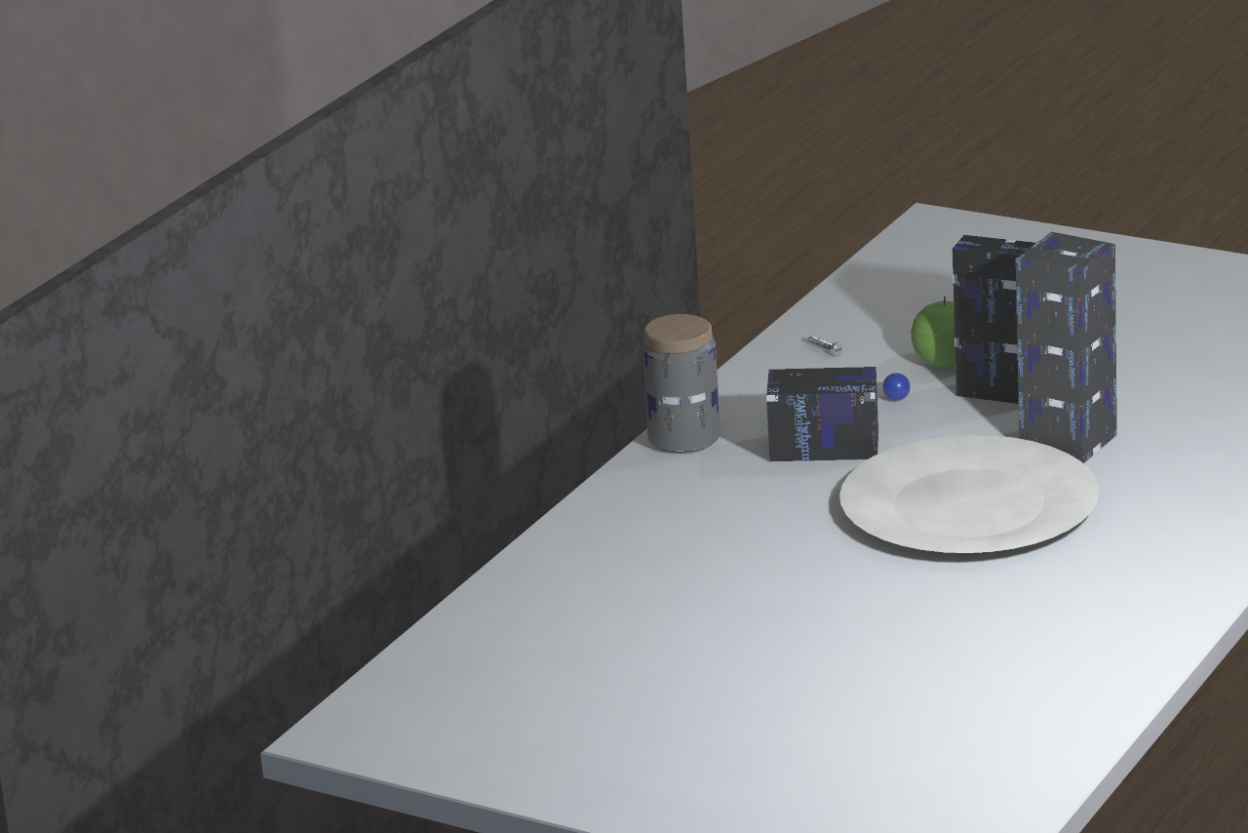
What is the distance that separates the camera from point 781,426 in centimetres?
414.6

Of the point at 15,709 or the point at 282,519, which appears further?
the point at 282,519

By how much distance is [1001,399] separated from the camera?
425.8cm

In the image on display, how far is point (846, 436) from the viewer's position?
163.20 inches

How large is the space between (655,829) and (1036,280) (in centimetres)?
83.3

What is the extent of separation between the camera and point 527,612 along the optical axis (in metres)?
3.90

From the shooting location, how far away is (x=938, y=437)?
415.7 centimetres

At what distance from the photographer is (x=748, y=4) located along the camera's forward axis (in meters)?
7.75

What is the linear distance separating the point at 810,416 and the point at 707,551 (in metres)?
0.23

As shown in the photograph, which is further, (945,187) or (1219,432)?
(945,187)

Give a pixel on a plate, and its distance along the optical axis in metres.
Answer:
(969, 494), 4.061 metres

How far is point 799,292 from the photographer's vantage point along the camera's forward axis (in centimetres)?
680.2

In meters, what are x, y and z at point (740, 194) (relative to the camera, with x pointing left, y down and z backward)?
(-0.213, -0.405, -7.208)

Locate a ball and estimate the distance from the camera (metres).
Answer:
[896,386], 4.260 metres

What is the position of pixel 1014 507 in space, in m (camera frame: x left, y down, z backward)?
(-0.398, 0.093, -4.028)

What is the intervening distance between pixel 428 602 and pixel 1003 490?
2.590ft

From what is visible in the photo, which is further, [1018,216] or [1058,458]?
[1018,216]

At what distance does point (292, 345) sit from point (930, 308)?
70.1 cm

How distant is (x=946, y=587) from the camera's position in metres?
3.89
